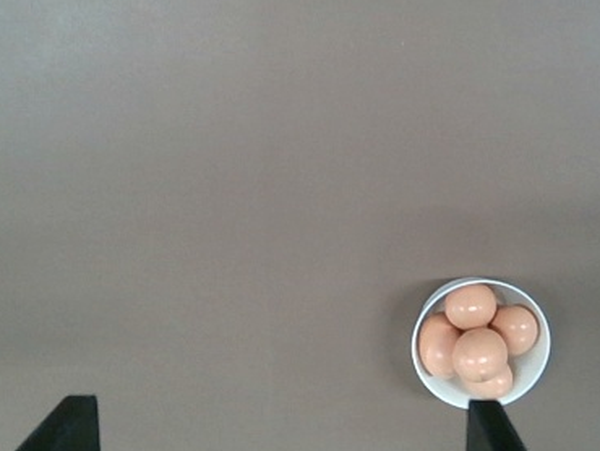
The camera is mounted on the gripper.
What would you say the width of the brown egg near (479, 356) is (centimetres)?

4.3cm

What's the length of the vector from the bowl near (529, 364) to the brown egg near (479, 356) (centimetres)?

6.7cm

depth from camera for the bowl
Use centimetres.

54.1cm

